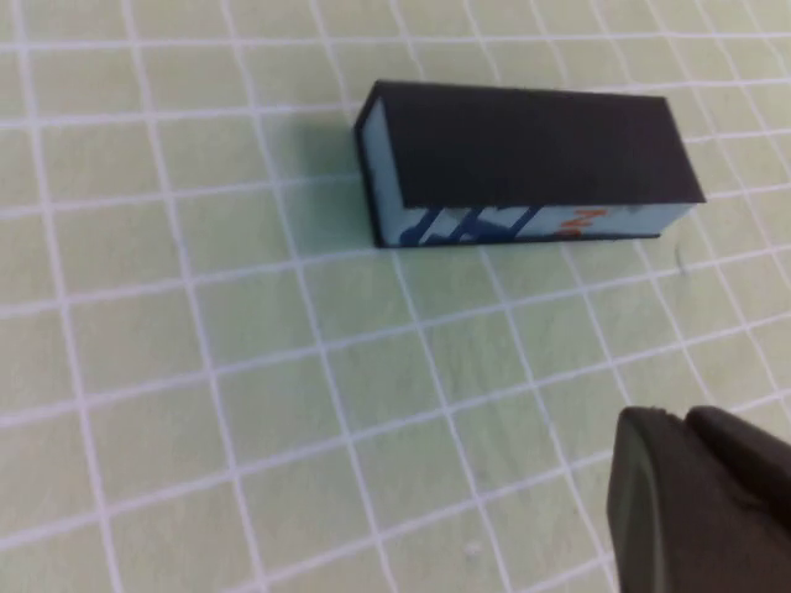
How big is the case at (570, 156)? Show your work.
Real size: about 16.7 cm
Opposite edges: (360, 165), (686, 152)
Size in pixels = sqrt((686 - 360)^2 + (165 - 152)^2) = 326 px
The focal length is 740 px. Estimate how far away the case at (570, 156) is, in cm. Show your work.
Depth = focal length * real size / size in pixels = 740 * 16.7 / 326 = 37.9 cm
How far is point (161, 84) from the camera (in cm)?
33.7
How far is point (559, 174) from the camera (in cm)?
34.4
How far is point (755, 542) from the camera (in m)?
0.07
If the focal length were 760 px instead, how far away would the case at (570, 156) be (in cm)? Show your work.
Depth = focal length * real size / size in pixels = 760 * 16.7 / 326 = 38.9 cm
